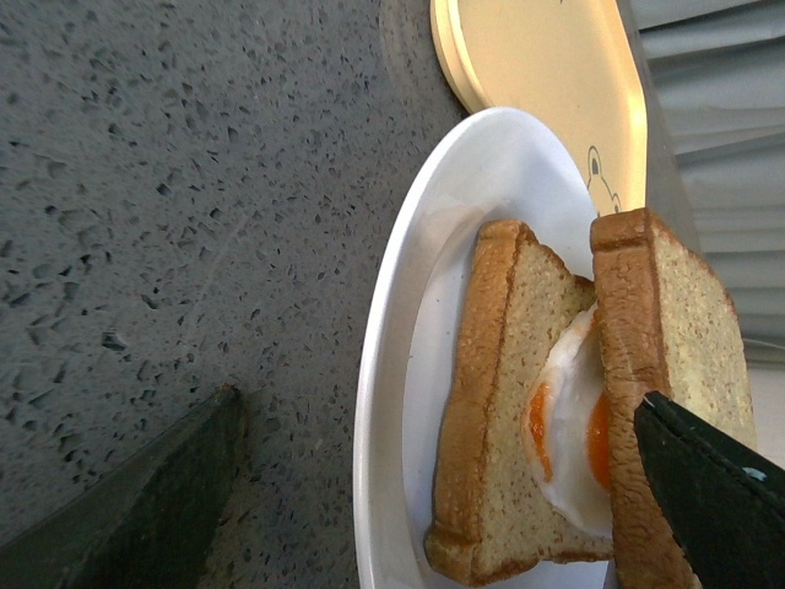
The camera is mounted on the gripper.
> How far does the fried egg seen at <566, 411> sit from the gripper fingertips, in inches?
3.2in.
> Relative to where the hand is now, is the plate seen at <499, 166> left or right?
Right.
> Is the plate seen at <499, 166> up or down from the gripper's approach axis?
Up.
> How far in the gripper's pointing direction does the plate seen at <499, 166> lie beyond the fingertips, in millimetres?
77mm.
